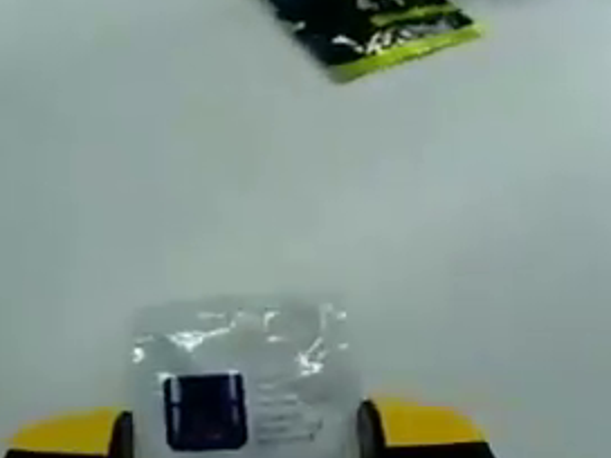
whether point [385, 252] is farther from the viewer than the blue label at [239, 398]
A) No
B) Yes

B)

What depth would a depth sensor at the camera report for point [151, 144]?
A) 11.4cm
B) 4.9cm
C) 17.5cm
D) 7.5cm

C)

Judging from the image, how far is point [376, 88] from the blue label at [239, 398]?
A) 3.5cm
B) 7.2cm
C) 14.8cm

C)

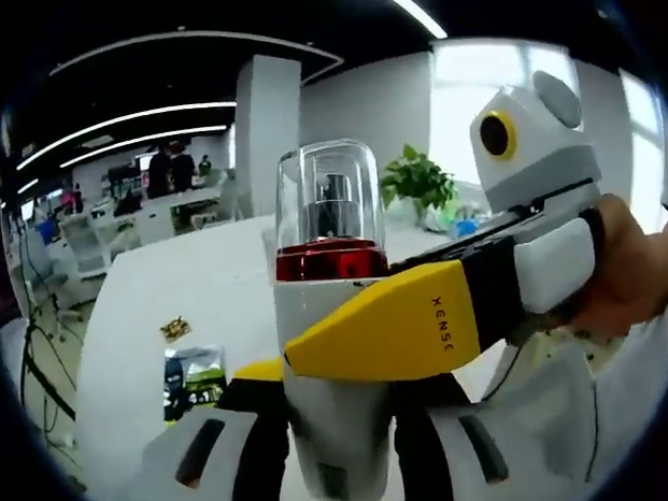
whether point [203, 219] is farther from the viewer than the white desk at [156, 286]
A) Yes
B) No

A)

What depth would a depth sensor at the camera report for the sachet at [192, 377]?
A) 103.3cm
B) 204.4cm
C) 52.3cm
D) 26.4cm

D)

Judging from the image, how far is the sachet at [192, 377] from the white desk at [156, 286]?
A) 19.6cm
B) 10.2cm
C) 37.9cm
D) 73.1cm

C)

